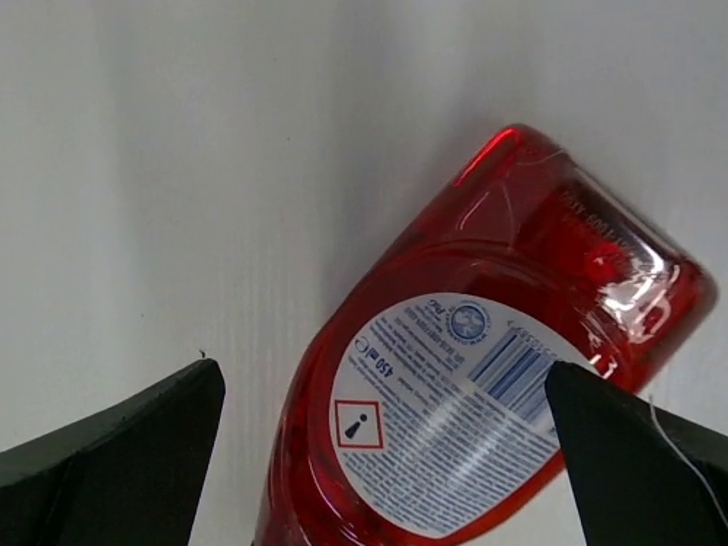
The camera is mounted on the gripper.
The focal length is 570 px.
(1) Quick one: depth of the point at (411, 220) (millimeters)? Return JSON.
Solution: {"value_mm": 211}
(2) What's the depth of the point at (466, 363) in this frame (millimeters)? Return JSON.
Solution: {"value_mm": 167}
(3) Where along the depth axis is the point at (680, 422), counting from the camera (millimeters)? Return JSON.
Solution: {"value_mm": 96}
